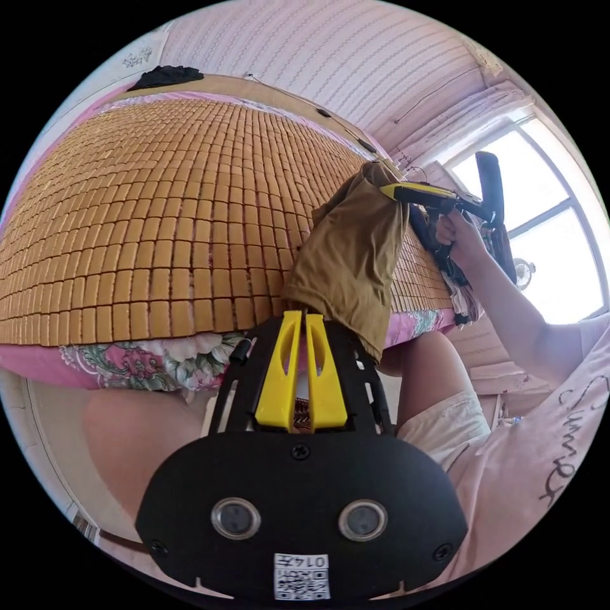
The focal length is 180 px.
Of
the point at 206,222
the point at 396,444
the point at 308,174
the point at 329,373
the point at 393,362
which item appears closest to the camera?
the point at 396,444

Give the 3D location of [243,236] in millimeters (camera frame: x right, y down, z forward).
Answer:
(-90, -101, 226)

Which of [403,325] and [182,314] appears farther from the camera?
[403,325]

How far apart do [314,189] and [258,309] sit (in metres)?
0.315

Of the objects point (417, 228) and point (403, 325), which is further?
point (417, 228)

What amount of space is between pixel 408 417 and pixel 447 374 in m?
0.135

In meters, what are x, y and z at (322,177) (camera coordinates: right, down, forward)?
(0.035, -0.347, 0.394)

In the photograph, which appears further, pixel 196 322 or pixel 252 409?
pixel 196 322

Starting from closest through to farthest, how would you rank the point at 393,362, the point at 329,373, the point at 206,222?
the point at 329,373 → the point at 206,222 → the point at 393,362

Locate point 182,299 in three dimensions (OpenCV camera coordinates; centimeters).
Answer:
(-13.7, -1.2, 16.6)

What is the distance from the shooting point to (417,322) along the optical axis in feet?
1.419

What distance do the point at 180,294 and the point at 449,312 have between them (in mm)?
851

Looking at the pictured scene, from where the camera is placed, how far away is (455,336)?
128.2cm

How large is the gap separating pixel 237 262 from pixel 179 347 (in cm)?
12.3

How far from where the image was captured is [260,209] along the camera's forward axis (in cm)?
25.2

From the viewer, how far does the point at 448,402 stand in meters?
0.266

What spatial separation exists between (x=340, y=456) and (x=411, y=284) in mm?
508

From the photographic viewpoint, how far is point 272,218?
26.1 centimetres

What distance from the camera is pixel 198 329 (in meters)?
0.168

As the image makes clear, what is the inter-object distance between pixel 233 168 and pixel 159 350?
0.318 metres

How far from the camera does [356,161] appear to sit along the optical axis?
0.617m

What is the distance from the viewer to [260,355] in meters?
0.084

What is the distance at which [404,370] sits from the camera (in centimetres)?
43.6
